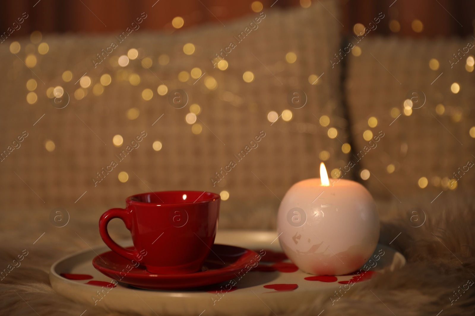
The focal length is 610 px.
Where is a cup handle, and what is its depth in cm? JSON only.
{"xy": [108, 237], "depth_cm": 46.8}
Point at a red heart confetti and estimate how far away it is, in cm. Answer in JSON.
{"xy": [359, 277], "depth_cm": 46.6}
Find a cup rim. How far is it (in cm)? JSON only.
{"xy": [180, 191], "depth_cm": 50.5}
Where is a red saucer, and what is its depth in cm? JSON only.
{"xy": [207, 275], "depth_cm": 42.5}
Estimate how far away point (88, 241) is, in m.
0.608
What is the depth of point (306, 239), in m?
0.478
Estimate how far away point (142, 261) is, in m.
0.470
